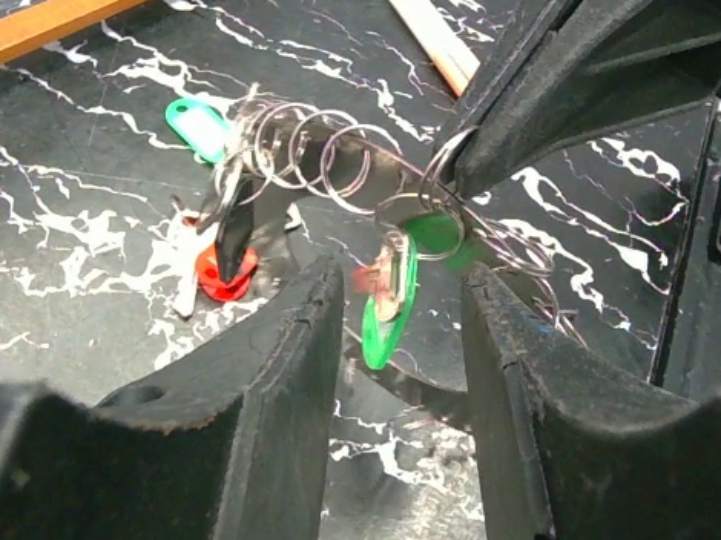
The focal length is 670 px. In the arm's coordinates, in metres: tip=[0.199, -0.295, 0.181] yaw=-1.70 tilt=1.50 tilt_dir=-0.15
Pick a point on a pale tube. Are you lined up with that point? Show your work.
Pale tube: at (428, 26)
Spot straight below the gripper: (294, 452)
Gap right in the image ≈ 0.056 m
Gap up in the image ≈ 0.262 m
Image right, in the arm's axes = (cos(yaw), sin(yaw)) = (cos(-1.70), sin(-1.70)) = (-0.129, -0.992)
Image up, in the arm's axes = (-sin(yaw), cos(yaw)) = (0.992, -0.129)
Move = gap right × image right + gap up × image up = 0.056 × (-0.129, -0.992) + 0.262 × (0.992, -0.129) = (0.253, -0.089) m
Goal = tip + move = (0.199, -0.295) + (0.253, -0.089) = (0.452, -0.384) m
Distance to move = √(0.253² + (-0.089)²) = 0.268 m
Lined up (within 0.02 m)? 0.268 ≥ 0.02, so no
